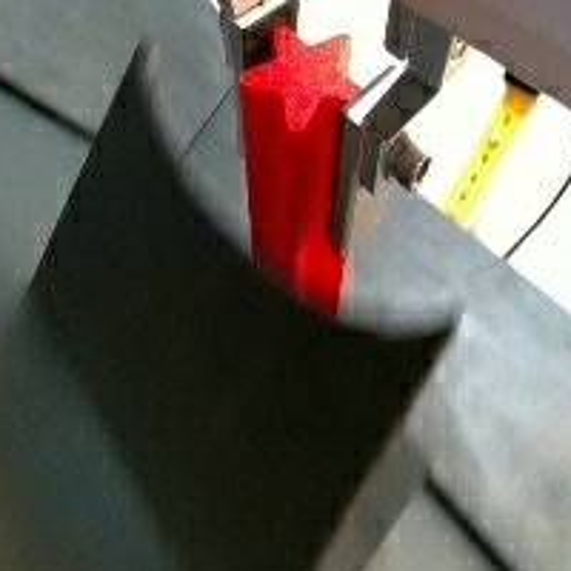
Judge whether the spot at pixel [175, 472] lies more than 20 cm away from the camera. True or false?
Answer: false
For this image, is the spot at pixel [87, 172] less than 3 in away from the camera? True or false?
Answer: false
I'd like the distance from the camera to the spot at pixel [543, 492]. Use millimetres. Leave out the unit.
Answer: 294
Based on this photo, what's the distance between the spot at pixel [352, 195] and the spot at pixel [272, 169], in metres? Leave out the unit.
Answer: 0.022
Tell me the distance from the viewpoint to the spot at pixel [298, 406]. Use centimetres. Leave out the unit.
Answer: 10.1
